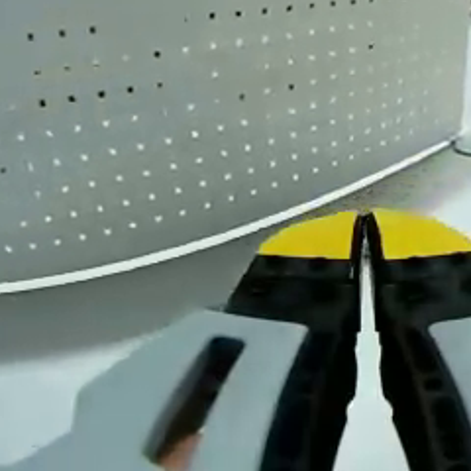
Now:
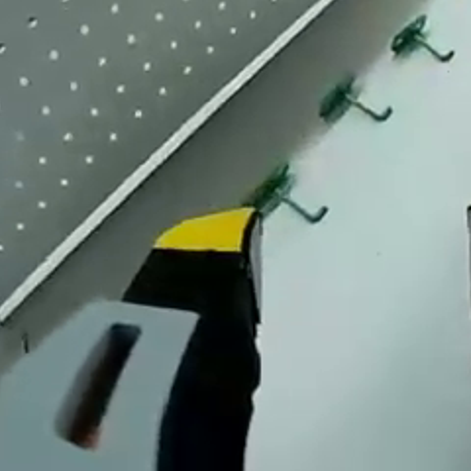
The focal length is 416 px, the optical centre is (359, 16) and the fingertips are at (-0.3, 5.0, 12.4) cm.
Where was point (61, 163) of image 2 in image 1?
[61, 228]
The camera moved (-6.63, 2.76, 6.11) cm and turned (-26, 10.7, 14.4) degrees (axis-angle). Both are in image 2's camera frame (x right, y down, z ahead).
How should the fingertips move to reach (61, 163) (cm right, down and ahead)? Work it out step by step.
In image 1: (61, 228)
Lens distortion: too large to triangulate
Depth by eye ≈ 21.3 cm
Right of the camera ≈ -19.9 cm
Down from the camera ≈ 9.8 cm
Offset = (right, down, depth) − fingertips = (-19.9, 9.8, 21.3) − (-0.3, 5.0, 12.4) = (-19.6, 4.8, 8.9) cm
If I closed now, would that point be between the fingertips? no
